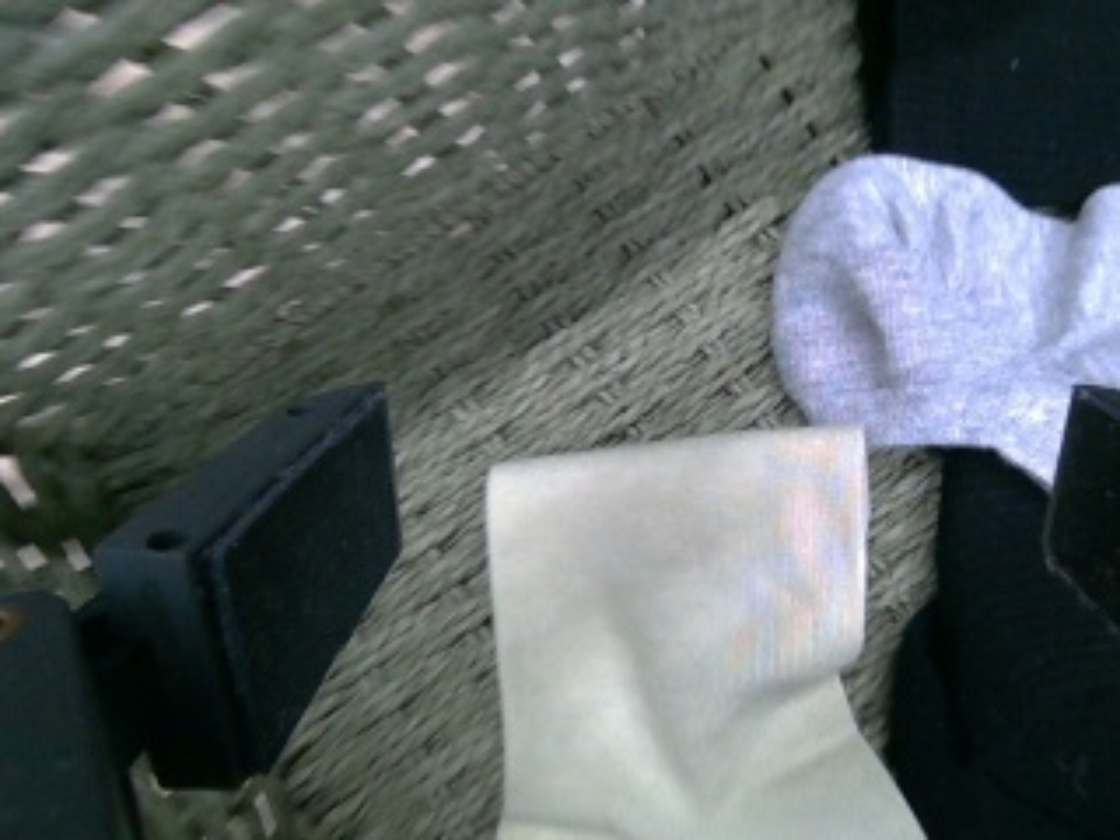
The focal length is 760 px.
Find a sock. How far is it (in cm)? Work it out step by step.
Location: (677, 551)
Opposite edges: (497, 650), (861, 634)
Apparent size = √((861 − 497)² + (650 − 634)²) = 364 px
Physical size ≈ 7.4 cm
Distance = focal length × physical size ÷ apparent size = 760 × 7.4 ÷ 364 = 15.5 cm
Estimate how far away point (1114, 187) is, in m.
0.172
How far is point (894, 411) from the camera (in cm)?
15.9
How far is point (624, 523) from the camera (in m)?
0.158
